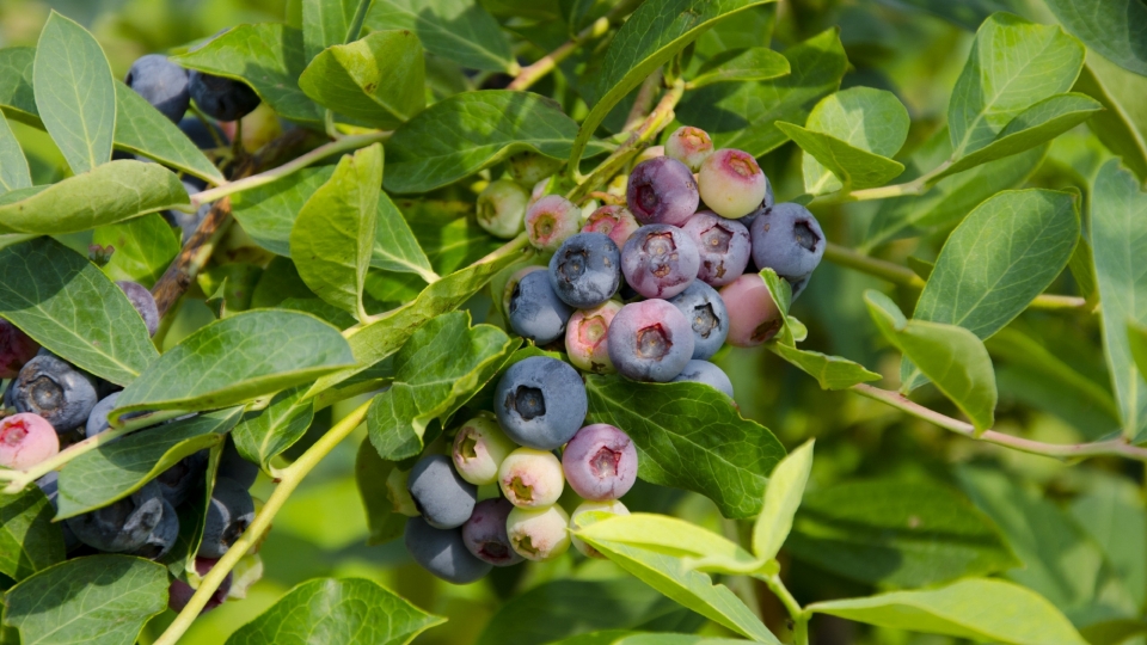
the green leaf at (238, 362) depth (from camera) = 223 millimeters
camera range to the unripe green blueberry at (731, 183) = 255 millimeters
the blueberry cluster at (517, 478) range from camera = 251 millimeters
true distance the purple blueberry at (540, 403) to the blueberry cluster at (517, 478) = 16 millimeters
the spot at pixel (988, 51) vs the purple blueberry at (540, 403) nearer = The purple blueberry at (540, 403)
